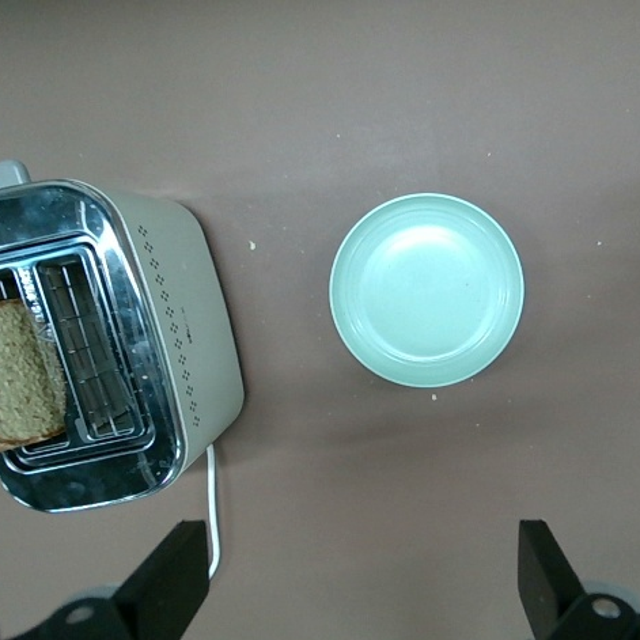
If this photo were cropped to just its left half, would most of the toaster survive the crop? Answer: Yes
For a narrow frame that holds only half the photo, right or left, which half should go in so the mint-green plate located at (425, 275) is excluded? Answer: Left
